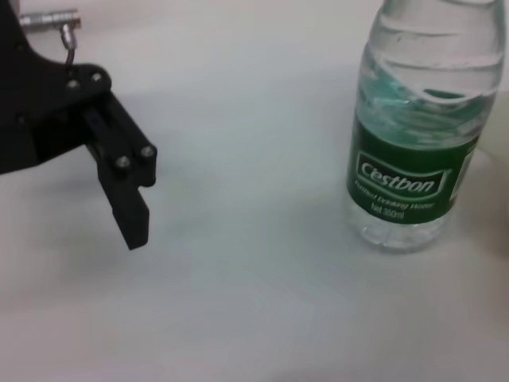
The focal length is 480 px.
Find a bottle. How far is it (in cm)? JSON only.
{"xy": [421, 142], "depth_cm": 21.0}
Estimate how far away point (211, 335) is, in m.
0.243
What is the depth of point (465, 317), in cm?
24.4
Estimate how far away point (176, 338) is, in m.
0.242
